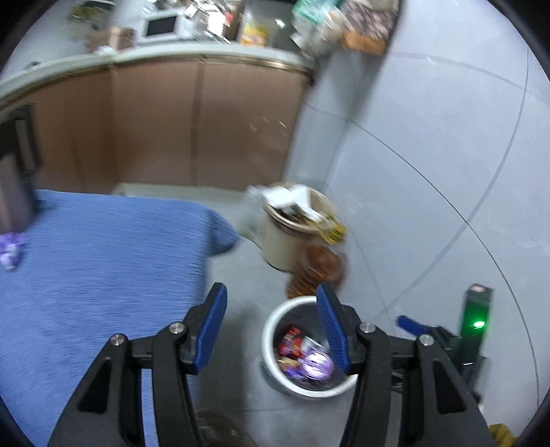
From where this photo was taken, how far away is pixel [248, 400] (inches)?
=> It's roughly 18.9 in from the lens.
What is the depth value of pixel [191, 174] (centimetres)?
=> I'd estimate 98.5 cm.
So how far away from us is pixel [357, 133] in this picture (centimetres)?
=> 64.6 cm, roughly.
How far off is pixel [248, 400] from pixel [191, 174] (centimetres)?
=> Just about 99.7 cm.
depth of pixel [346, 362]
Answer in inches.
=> Its depth is about 2.4 in.
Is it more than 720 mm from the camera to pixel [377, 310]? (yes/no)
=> No
